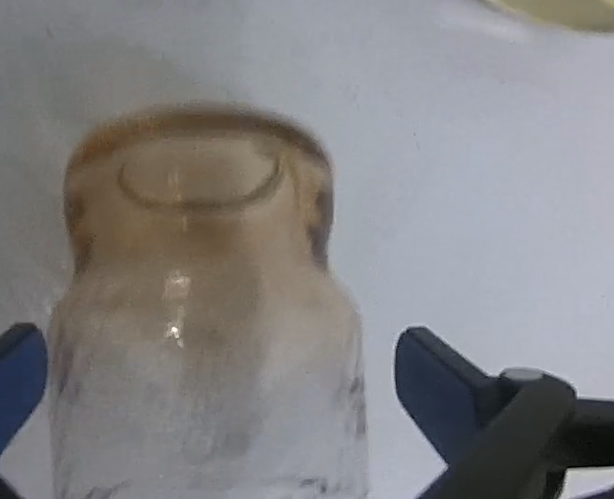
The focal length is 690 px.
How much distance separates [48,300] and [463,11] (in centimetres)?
18.7

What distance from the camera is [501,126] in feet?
0.817

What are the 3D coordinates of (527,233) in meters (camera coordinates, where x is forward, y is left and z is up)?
(0.246, -0.081, 0.005)

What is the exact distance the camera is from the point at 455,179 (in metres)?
0.243

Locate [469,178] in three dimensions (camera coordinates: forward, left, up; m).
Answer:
(0.244, -0.059, 0.025)

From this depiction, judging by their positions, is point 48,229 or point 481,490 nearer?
point 481,490

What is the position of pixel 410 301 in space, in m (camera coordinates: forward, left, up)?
(0.235, -0.035, -0.018)

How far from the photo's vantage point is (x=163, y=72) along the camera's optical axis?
9.28 inches

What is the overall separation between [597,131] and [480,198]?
6.2cm

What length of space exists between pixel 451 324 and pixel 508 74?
3.82 inches

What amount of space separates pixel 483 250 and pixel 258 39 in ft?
0.363

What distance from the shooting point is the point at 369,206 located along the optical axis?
0.238m

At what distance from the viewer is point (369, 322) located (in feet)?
0.761

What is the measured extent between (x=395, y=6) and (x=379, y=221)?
3.28 inches

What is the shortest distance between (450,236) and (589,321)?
0.065 metres

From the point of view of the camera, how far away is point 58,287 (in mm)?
222

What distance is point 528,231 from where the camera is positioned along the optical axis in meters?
0.246

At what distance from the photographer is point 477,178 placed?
0.804 ft

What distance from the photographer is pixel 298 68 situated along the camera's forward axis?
9.50 inches
